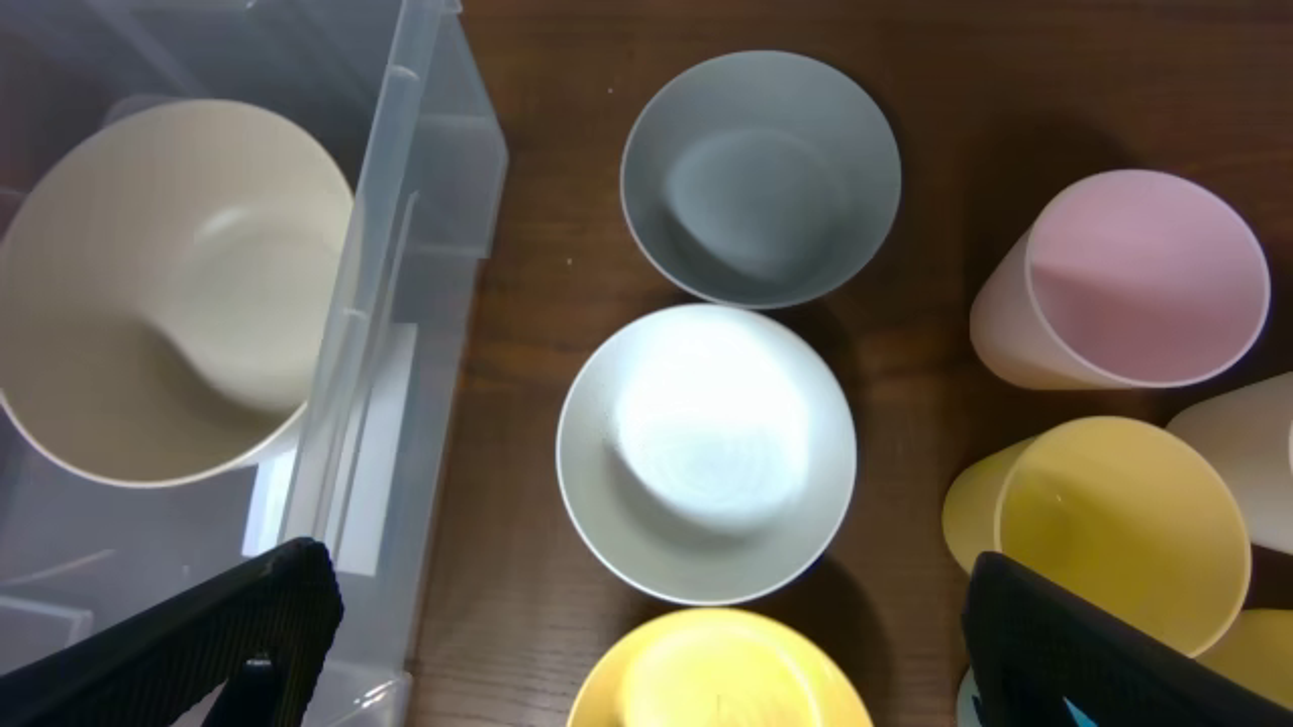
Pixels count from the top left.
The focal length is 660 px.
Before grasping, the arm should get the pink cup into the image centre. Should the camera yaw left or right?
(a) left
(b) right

(b) right

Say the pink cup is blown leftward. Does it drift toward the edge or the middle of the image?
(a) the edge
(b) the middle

(b) the middle

